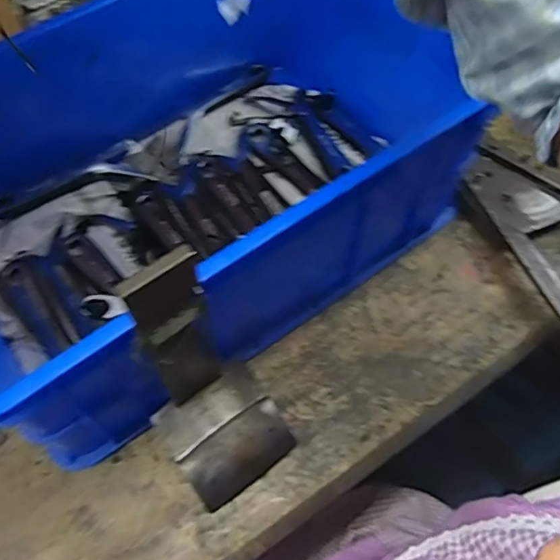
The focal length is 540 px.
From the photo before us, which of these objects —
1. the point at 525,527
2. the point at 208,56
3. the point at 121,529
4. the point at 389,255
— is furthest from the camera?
the point at 208,56

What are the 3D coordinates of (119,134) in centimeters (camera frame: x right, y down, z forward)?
(-20.8, -19.0, 66.9)

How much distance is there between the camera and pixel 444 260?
2.020 ft

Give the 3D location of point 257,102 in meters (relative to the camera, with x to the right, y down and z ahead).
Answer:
(-0.030, -0.232, 0.682)

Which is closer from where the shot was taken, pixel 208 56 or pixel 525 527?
pixel 525 527

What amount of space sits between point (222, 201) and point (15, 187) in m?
0.23

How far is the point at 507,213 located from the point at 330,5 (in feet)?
1.06

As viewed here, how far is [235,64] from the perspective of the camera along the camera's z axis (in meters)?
0.70

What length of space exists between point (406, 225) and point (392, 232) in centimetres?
1.7

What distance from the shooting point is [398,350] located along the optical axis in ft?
1.86

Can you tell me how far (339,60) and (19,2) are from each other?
525mm

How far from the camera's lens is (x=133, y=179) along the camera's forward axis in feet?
2.07

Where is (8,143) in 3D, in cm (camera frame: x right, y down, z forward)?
(-29.4, -14.9, 54.5)

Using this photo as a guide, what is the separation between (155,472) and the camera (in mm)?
503

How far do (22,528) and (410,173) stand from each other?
19.45 inches

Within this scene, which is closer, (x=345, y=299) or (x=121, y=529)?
(x=121, y=529)

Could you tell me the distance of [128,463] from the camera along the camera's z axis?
0.51m

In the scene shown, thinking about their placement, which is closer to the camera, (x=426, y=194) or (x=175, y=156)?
(x=426, y=194)

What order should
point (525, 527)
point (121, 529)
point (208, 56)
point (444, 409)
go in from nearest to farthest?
point (525, 527) < point (121, 529) < point (444, 409) < point (208, 56)

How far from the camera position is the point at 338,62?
71.2 centimetres

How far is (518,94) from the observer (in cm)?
30.0

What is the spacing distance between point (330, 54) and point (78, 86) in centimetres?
32.9

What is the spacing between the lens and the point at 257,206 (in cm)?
59.6
